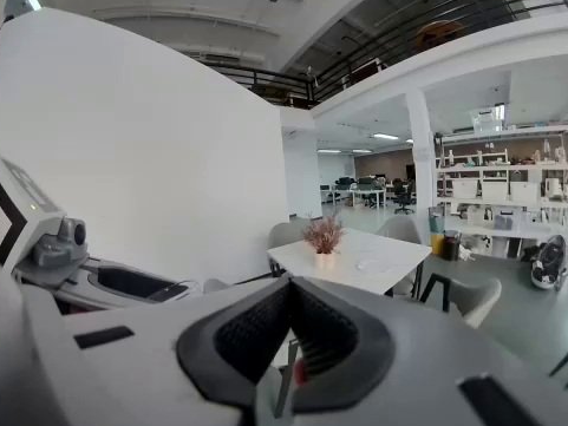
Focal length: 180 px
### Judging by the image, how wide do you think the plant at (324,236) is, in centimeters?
16.0

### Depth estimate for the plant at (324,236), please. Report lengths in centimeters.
76.0

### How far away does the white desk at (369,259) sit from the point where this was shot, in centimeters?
82.6

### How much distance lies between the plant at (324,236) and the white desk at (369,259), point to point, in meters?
0.294

